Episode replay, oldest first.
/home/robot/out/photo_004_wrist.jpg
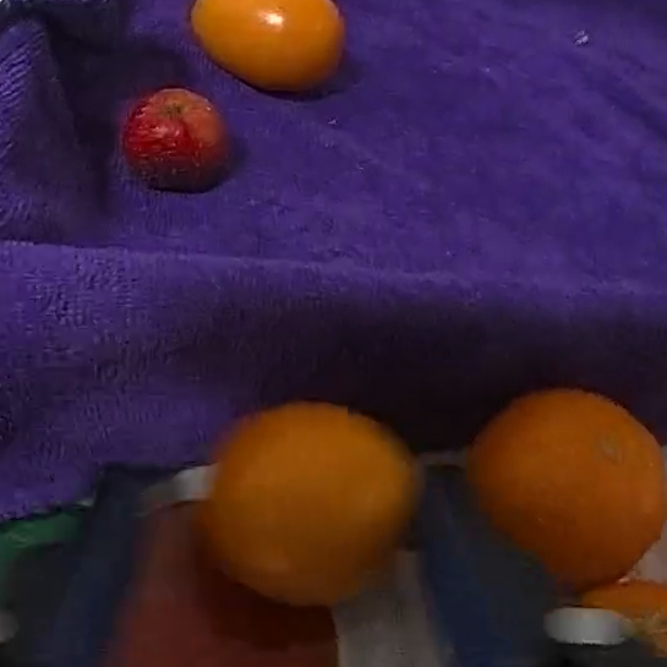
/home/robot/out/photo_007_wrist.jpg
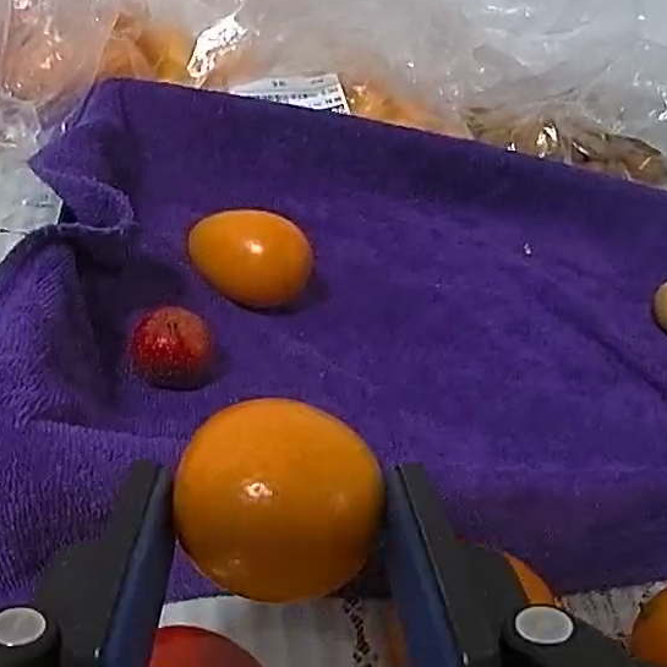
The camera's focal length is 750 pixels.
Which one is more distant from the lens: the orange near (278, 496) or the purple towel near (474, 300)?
Of the orange near (278, 496) and the purple towel near (474, 300), the one farther from the camera is the purple towel.
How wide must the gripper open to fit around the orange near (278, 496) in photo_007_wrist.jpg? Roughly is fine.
The orange near (278, 496) in photo_007_wrist.jpg is approximately 0.03m in width.
